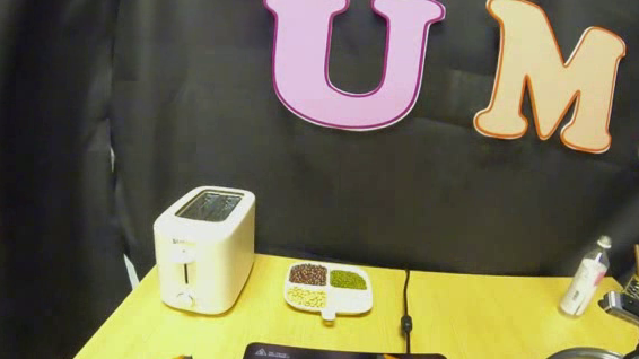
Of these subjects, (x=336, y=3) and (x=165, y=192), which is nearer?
(x=336, y=3)

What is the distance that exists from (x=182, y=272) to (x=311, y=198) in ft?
0.97

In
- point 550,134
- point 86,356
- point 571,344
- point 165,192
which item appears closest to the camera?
point 86,356

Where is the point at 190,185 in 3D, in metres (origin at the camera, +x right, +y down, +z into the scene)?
(-0.260, 0.012, 0.696)

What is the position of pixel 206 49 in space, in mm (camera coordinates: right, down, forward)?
(-209, -286, 623)

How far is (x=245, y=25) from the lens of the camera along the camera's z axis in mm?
606

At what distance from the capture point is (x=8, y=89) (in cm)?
39.2

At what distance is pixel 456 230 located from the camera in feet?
2.21

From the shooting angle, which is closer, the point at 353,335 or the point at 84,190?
the point at 353,335

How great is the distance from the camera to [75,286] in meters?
0.61

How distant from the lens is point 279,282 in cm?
63.1

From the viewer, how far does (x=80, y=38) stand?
1.735 ft

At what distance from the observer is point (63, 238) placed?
22.59 inches

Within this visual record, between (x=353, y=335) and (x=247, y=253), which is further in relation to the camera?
(x=247, y=253)

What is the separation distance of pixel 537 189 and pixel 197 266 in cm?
63.7

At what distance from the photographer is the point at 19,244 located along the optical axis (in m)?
0.46

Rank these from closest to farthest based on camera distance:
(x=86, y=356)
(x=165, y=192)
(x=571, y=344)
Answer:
(x=86, y=356) < (x=571, y=344) < (x=165, y=192)

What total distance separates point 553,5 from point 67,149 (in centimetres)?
97.4

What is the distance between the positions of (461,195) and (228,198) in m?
0.43

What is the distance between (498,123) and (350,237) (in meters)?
0.38

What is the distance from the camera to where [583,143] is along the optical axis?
1.863 ft

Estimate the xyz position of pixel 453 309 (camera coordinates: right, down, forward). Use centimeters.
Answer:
(24.6, 25.9, 57.9)

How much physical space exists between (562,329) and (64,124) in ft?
3.38
